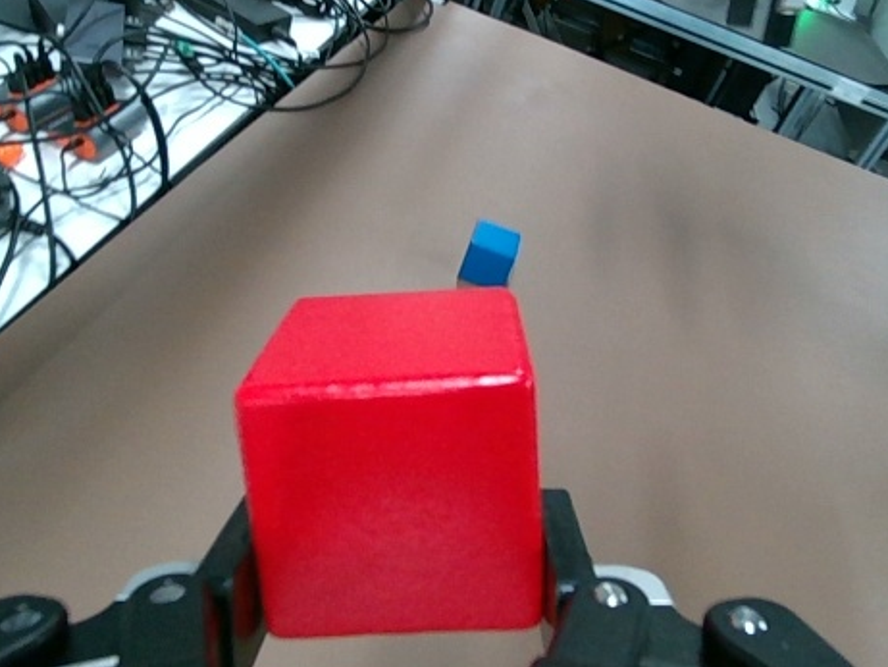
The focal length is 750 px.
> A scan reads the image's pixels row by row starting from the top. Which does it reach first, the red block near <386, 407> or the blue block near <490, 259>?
The blue block.
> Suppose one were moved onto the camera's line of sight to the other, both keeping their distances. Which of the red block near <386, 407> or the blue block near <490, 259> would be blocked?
The blue block.
